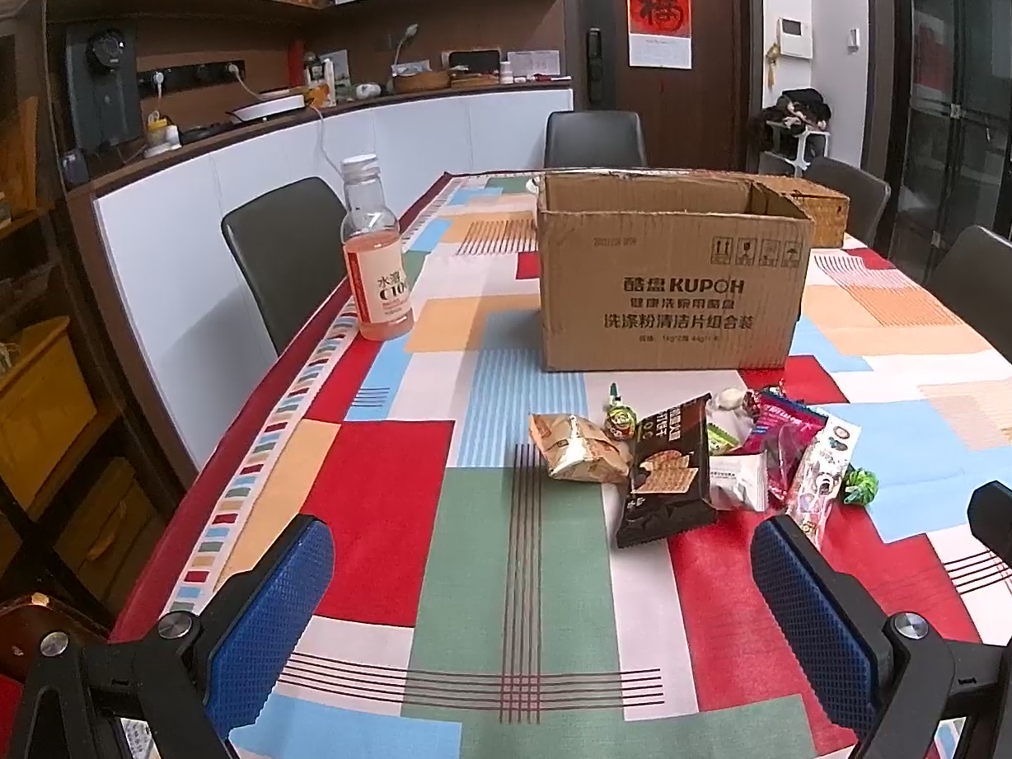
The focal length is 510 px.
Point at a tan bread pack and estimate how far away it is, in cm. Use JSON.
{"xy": [577, 446], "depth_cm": 32.0}
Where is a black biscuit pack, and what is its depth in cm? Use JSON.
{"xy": [669, 480], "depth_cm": 29.4}
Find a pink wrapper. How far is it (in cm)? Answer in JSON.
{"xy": [782, 436], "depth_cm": 32.4}
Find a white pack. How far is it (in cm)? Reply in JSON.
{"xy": [738, 480], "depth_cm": 29.8}
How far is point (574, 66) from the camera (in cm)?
207.9
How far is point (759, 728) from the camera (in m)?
0.19
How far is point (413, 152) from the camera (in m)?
2.05
